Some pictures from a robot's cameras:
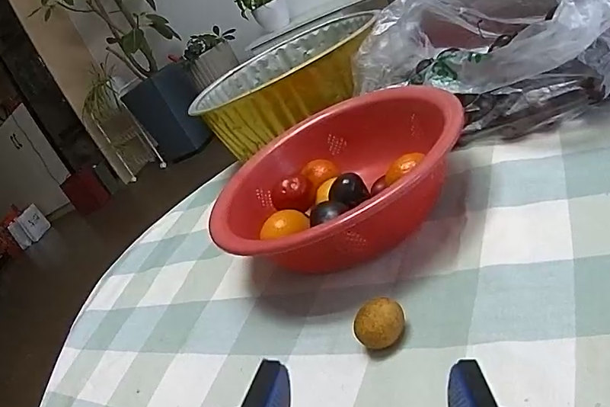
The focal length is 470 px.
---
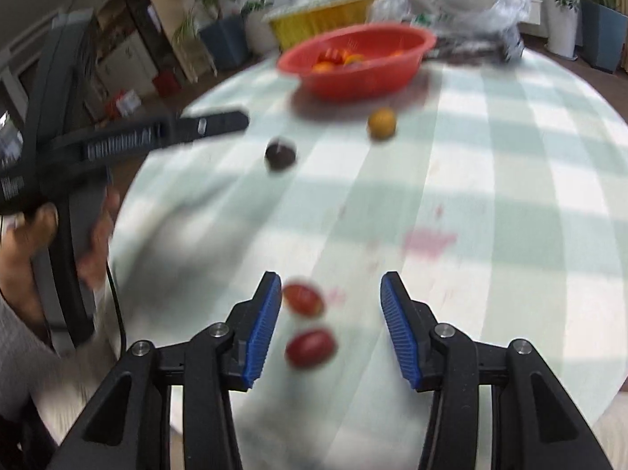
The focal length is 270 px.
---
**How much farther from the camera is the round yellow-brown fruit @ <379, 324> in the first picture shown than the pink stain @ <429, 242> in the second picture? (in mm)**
72

